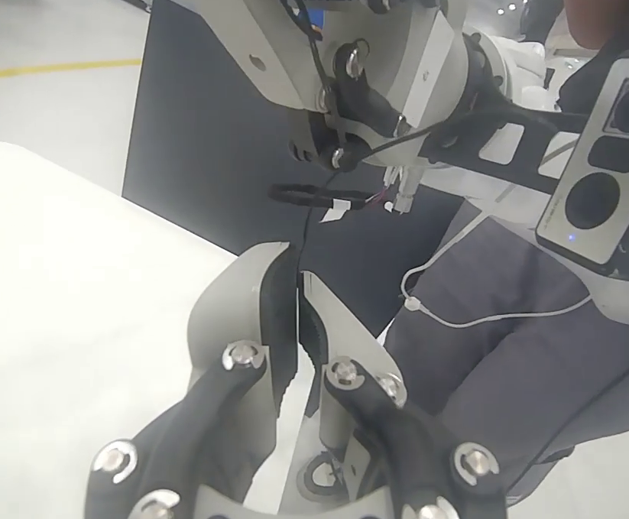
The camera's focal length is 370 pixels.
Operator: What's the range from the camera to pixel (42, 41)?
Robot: 101.6 inches
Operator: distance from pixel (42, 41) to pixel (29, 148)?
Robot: 64.4 inches
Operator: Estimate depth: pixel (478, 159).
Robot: 7.8 inches
